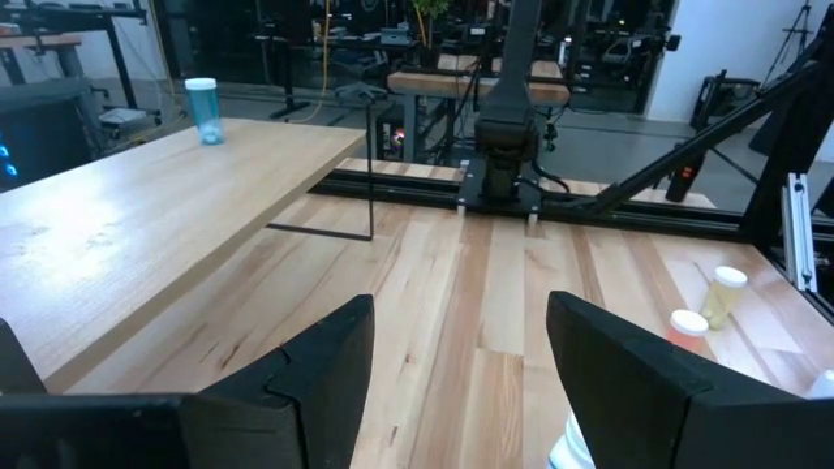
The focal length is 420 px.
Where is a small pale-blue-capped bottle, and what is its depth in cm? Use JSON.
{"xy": [201, 86], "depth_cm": 40.1}
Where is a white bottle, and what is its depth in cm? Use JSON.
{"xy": [571, 447], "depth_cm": 22.8}
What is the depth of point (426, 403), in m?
0.335
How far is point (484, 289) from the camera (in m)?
0.473
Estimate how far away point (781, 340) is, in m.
0.414
